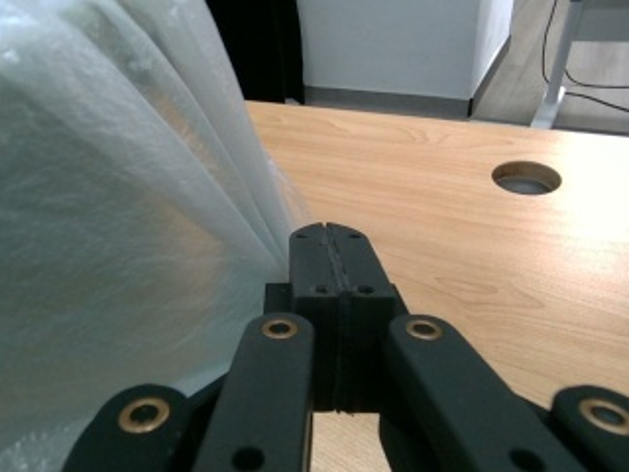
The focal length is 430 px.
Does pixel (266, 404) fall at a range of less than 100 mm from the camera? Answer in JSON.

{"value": true}

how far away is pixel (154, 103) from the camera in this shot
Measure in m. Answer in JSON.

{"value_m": 0.096}

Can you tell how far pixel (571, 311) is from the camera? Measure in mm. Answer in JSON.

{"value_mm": 249}

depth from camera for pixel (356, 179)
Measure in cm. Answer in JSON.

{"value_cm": 37.3}

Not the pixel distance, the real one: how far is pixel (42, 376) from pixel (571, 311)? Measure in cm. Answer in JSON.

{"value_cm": 25.8}

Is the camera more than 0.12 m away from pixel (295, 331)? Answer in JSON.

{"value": false}

